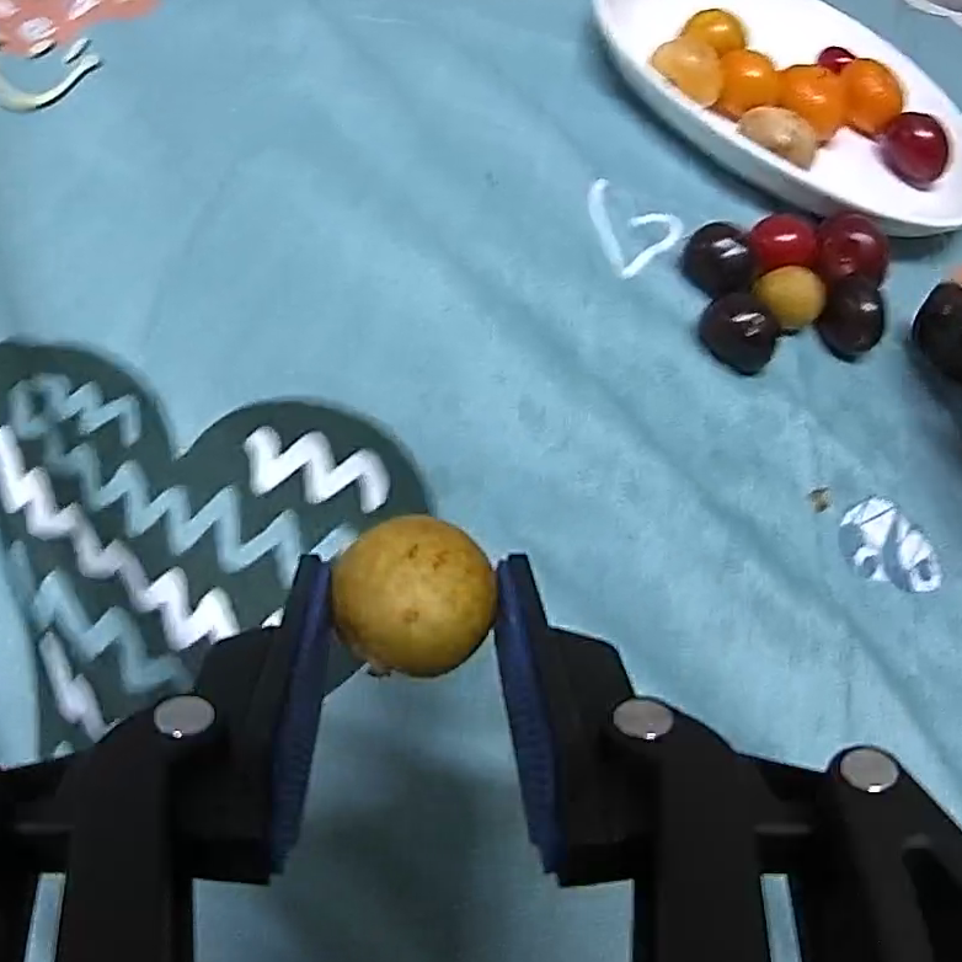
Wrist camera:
Quick one: is the small yellow-brown fruit @ (412, 587) under 50 mm wide? Answer: yes
Which is the closer of the two, the small yellow-brown fruit @ (412, 587) or the teal patterned cloth? Tell me briefly. Answer: Looks like the small yellow-brown fruit.
Please compute the straight-line distance between the dark fruit @ (733, 326) and the teal patterned cloth @ (337, 254). (Unit: millimetres) Tell me briefly. Answer: ~144 mm
